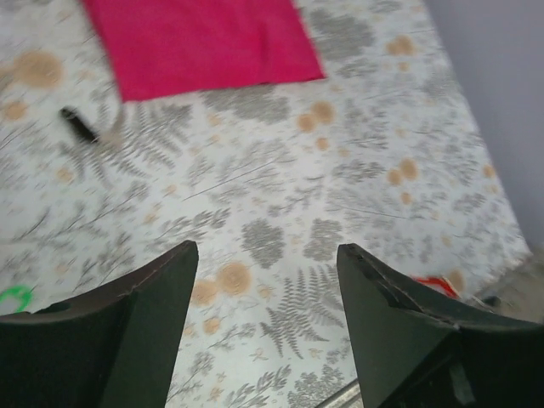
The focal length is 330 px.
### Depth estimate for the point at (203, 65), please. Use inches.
16.6 in

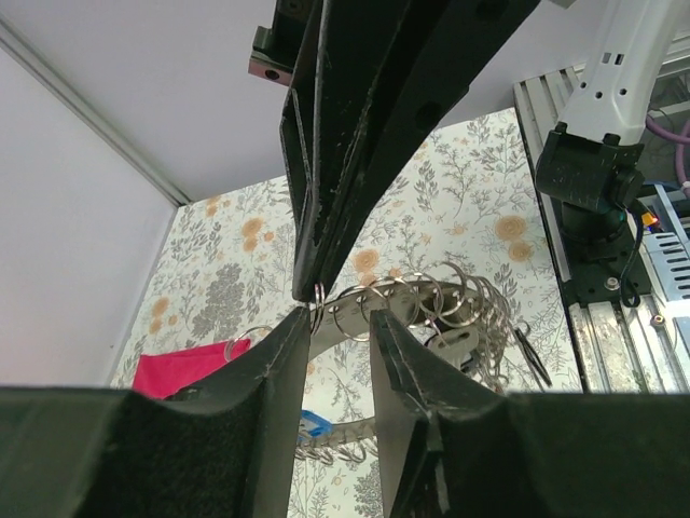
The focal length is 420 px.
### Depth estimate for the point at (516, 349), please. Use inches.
18.1 in

